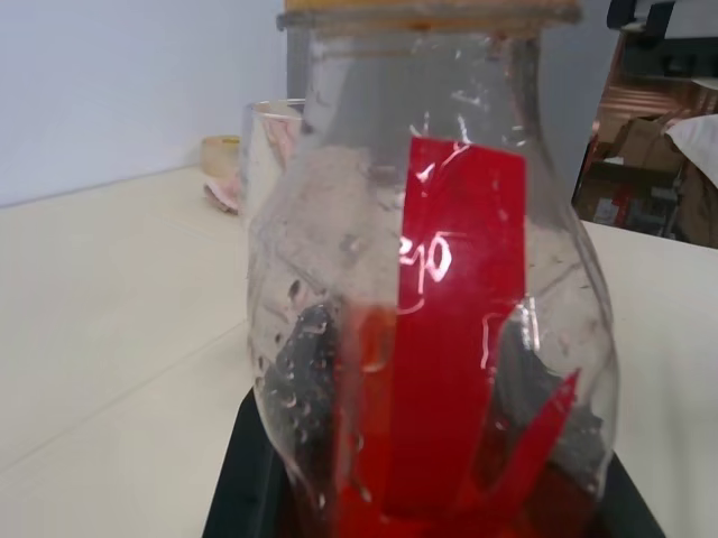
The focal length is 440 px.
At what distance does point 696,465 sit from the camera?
251mm

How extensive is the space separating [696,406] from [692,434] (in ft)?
0.100

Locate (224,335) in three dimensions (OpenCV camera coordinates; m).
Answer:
(-0.099, 0.047, 0.331)

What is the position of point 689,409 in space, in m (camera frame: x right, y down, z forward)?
(0.220, 0.091, 0.289)

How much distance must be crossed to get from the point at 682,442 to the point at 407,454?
28.9 centimetres

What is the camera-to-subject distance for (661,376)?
317 millimetres

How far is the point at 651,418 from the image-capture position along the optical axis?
0.915 feet

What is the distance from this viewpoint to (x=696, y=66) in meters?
0.151

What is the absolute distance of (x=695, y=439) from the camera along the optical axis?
268mm

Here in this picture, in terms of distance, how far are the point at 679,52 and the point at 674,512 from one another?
0.220 meters

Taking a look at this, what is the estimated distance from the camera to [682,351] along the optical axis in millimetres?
347

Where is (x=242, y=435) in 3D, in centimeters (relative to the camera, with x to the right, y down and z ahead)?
(-1.8, 2.5, 6.7)

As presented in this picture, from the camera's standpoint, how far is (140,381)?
283 millimetres

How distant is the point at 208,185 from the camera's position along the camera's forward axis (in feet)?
1.856

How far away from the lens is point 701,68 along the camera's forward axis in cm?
15.0
